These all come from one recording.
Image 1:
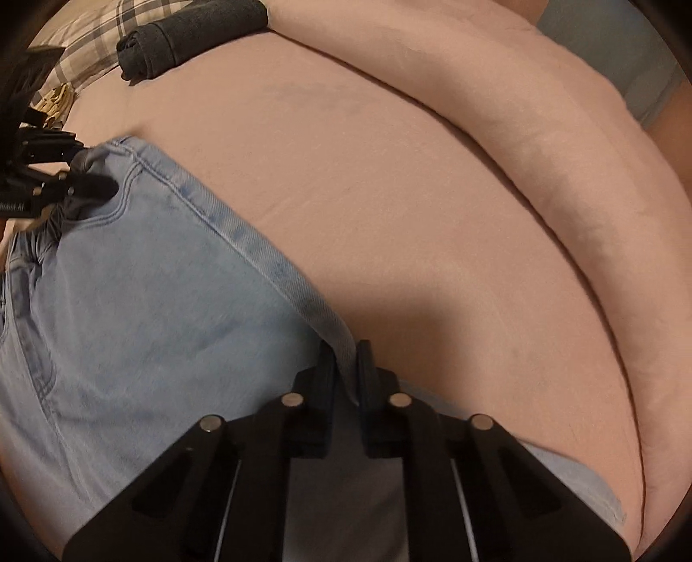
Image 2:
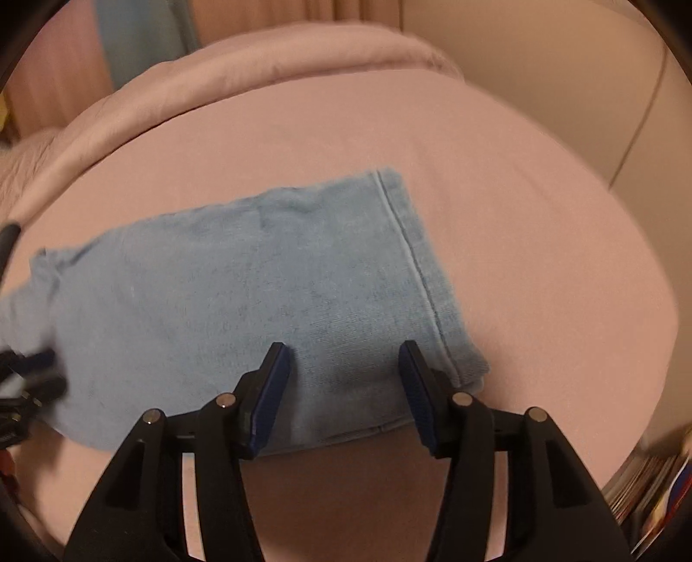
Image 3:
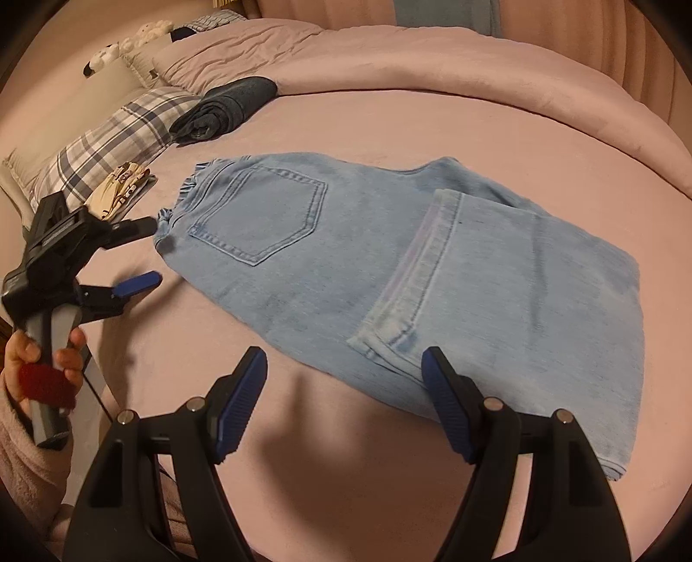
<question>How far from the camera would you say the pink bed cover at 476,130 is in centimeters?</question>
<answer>29.5cm.</answer>
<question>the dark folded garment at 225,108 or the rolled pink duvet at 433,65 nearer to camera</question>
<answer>The rolled pink duvet.</answer>
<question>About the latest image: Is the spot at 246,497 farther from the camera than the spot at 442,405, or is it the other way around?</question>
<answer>The spot at 246,497.</answer>
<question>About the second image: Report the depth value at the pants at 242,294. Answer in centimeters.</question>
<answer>13.8cm.</answer>
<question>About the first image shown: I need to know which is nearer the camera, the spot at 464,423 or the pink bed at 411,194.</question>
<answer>The spot at 464,423.</answer>
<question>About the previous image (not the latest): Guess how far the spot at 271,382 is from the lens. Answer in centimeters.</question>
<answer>8.8cm.</answer>
